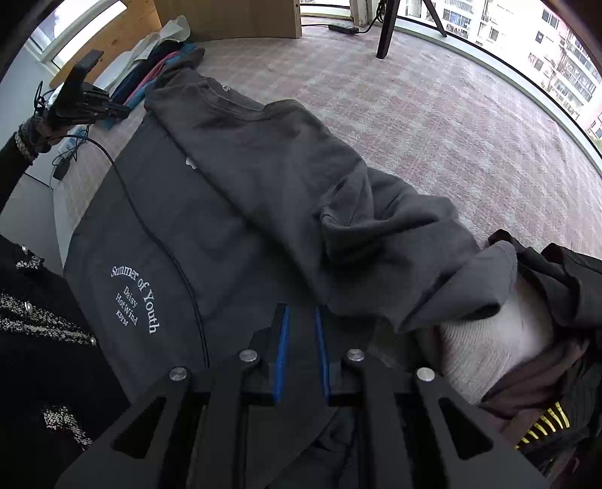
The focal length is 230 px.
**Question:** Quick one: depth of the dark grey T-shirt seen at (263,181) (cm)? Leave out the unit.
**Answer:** 20.3

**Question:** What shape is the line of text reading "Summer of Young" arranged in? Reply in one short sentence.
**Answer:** The text is arranged in a curved arc.

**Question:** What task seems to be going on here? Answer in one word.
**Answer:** Folding

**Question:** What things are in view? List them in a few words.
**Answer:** Clothes, gripper jaws, a cable, a person's arm, windows

